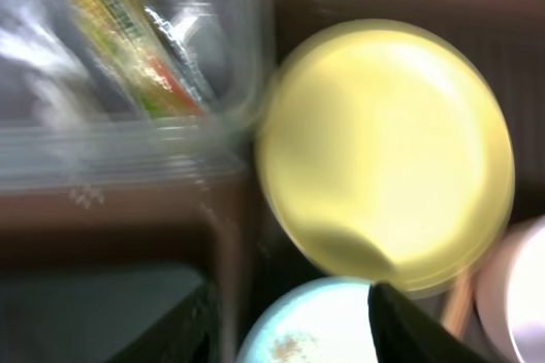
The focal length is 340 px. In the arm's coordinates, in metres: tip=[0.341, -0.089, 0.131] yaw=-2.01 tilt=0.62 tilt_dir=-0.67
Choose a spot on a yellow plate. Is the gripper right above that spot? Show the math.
Yellow plate: pixel (386, 160)
Spot straight below the gripper: (256, 258)
Offset right in the image ~ 0.095 m
Offset up in the image ~ 0.073 m
Image right, in the arm's axes = (cos(yaw), sin(yaw)) = (cos(-2.01), sin(-2.01)) = (-0.425, -0.905)
Image up, in the arm's axes = (-sin(yaw), cos(yaw)) = (0.905, -0.425)
Move = offset right * image right + offset up * image up = 0.095 * (-0.425, -0.905) + 0.073 * (0.905, -0.425) = (0.026, -0.117) m
New position = tip + move = (0.341, -0.089) + (0.026, -0.117) = (0.367, -0.206) m
Distance to move = sqrt(0.026**2 + (-0.117)**2) = 0.120 m
Lined up (within 0.02 m)? 0.120 >= 0.02, so no
